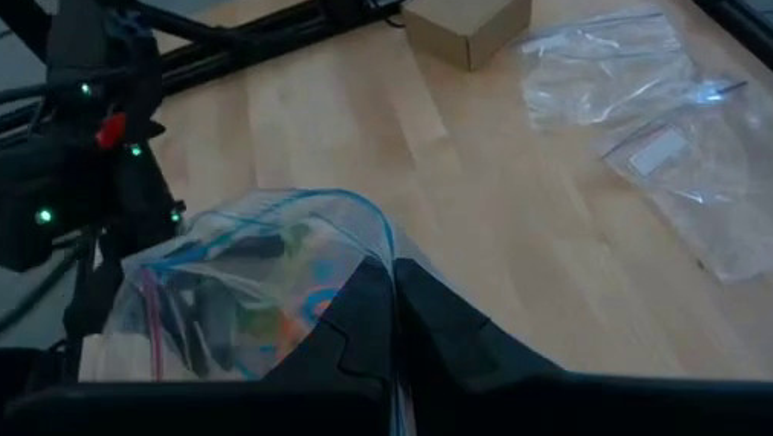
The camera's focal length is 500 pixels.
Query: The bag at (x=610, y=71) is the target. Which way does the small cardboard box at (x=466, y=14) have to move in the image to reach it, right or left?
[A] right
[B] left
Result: [A] right
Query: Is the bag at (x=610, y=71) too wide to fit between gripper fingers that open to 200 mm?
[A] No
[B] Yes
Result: [A] No
